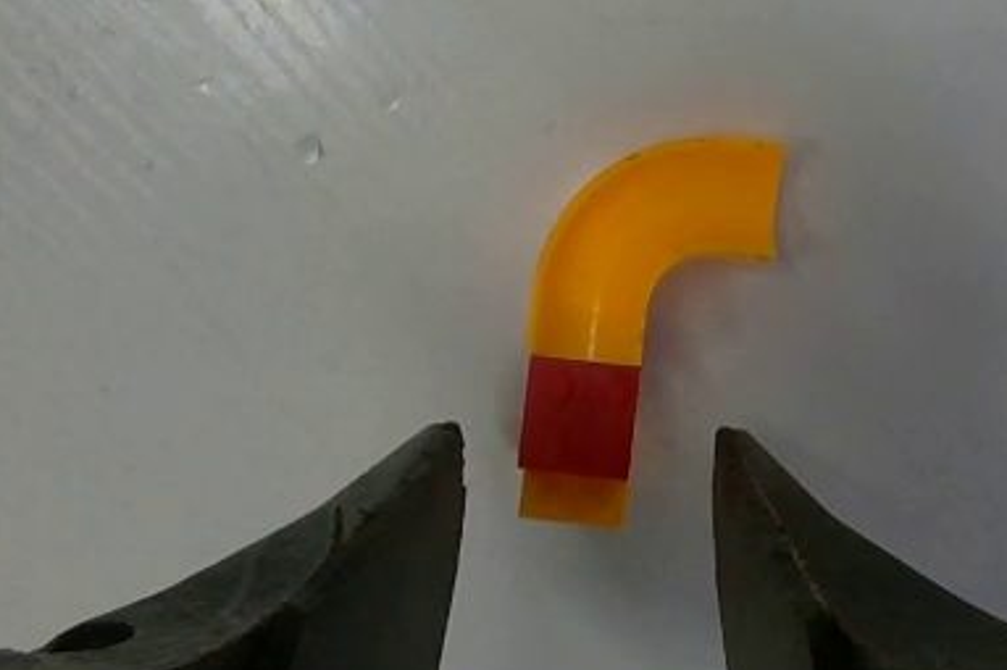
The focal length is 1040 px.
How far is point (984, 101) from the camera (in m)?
0.141
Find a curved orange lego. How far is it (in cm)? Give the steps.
Location: (640, 237)
Edge pixels: (520, 494), (722, 137)
Size in pixels = sqrt((722 - 520)^2 + (494 - 137)^2) = 410 px
Actual size: about 5.9 cm
Depth = focal length * actual size / size in pixels = 1040 * 5.9 / 410 = 15.0 cm
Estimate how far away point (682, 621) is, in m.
0.177
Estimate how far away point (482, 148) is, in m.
0.148
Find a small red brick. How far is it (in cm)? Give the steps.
Location: (579, 413)
Edge pixels: (525, 414), (632, 426)
Size in pixels = sqrt((632 - 525)^2 + (426 - 414)^2) = 108 px
Actual size: about 1.5 cm
Depth = focal length * actual size / size in pixels = 1040 * 1.5 / 108 = 14.4 cm
